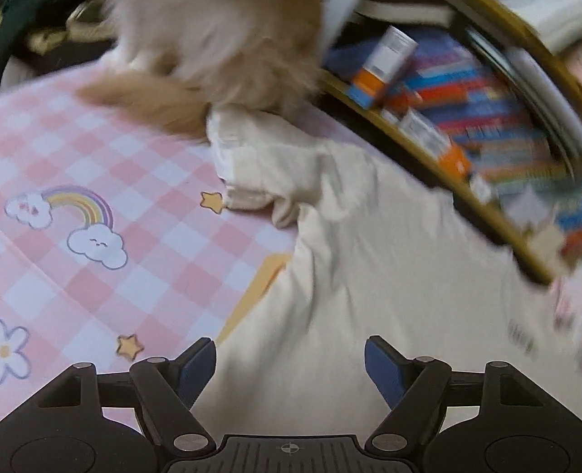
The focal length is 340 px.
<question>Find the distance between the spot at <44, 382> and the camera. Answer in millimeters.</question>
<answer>It's about 122 mm away.</answer>
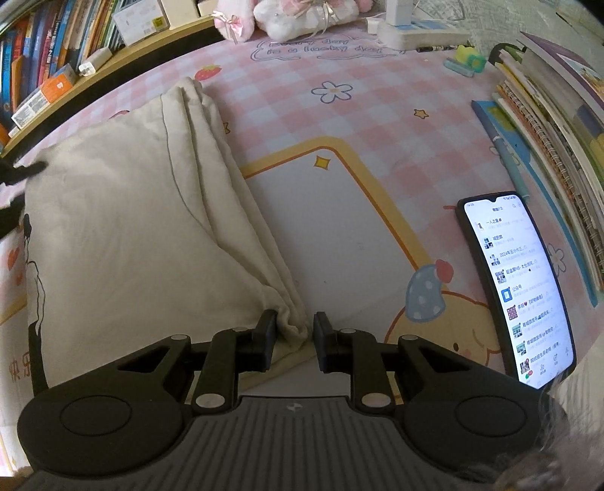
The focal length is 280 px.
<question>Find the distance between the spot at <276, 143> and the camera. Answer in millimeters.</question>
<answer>It's about 235 mm away.</answer>
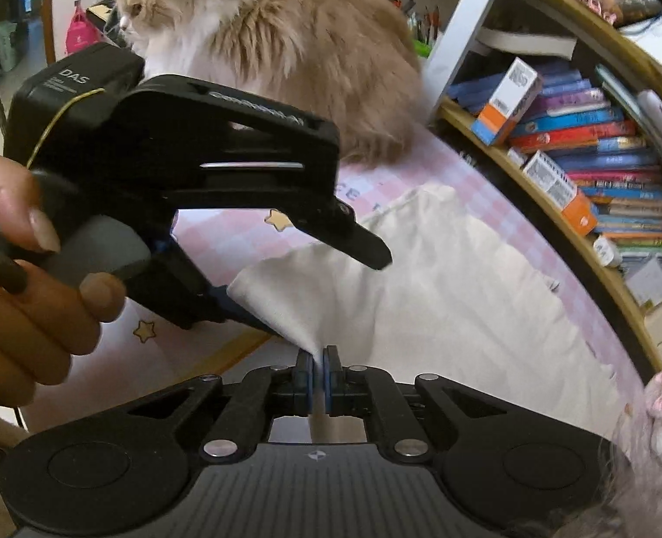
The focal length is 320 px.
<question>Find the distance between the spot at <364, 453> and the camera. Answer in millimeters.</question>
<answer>It's about 55 mm away.</answer>
